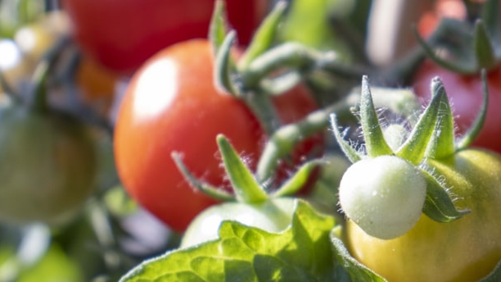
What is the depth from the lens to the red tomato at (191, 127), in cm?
27.6
